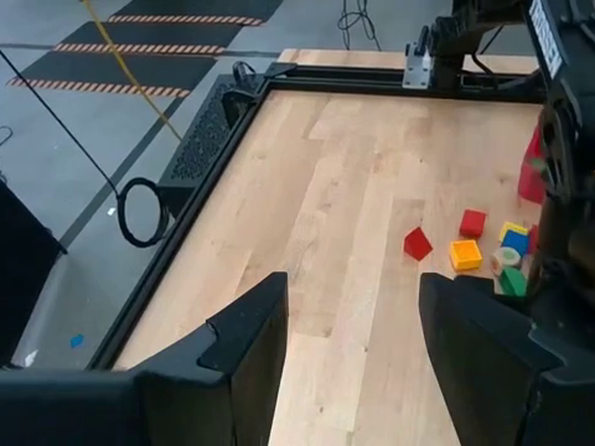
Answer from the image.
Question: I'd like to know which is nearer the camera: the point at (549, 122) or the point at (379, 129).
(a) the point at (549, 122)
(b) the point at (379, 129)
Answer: (a)

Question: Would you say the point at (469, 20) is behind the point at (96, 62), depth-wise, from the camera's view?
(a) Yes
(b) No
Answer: (b)

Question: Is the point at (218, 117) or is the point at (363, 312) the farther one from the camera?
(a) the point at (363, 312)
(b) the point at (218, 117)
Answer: (b)

